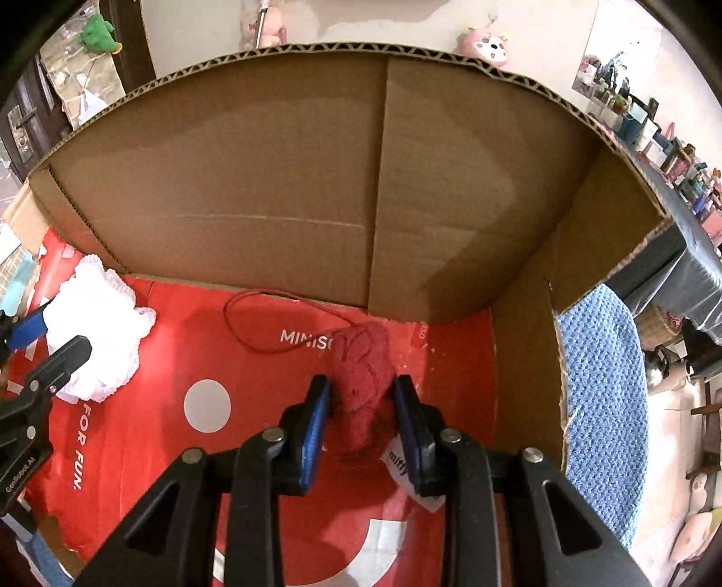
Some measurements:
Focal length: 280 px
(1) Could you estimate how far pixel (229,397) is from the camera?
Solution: 5.7 inches
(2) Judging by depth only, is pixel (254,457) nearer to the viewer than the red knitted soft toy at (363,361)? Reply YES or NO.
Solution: YES
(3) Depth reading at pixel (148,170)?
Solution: 3.3 inches
